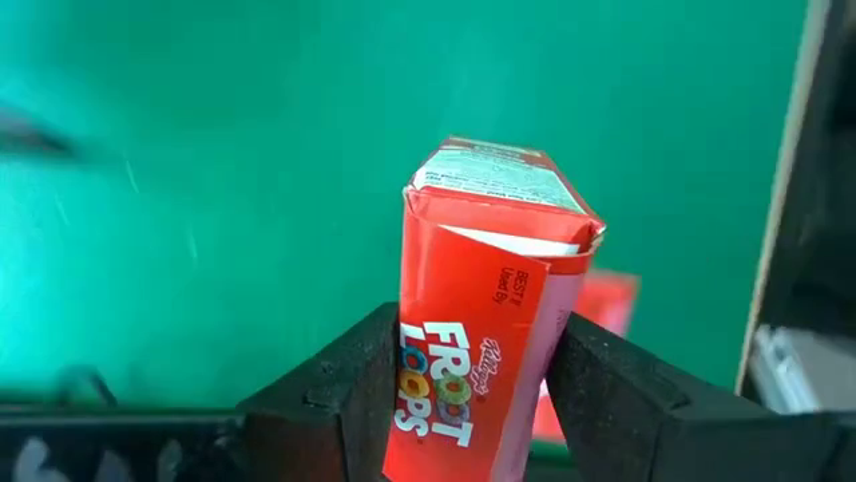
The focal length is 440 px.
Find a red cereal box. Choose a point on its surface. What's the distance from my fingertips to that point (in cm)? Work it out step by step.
Where the fingertips would meet: at (472, 320), depth ≈ 11.0 cm
Red cereal box: at (484, 289), depth ≈ 8.1 cm
Forward = object depth − fingertip depth = 8.1 − 11.0 = -2.9 cm
Right of the fingertips ≈ 0.0 cm
Down from the fingertips ≈ -1.1 cm
Distance = √(forward² + right² + down²) = √((-2.9)² + 0.0² + (-1.1)²) = 3.1 cm
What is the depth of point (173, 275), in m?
0.281
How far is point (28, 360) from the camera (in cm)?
28.2
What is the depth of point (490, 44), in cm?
27.6
